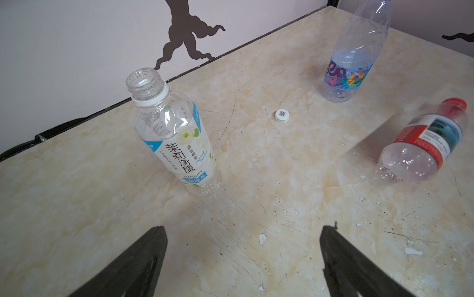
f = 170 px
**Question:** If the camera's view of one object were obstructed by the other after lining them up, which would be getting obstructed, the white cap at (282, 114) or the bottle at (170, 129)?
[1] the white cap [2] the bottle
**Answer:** [1] the white cap

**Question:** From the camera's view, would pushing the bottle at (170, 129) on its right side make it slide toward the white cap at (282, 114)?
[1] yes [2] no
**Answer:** [2] no

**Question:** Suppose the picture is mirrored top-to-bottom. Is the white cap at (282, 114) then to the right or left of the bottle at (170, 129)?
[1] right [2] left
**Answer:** [1] right

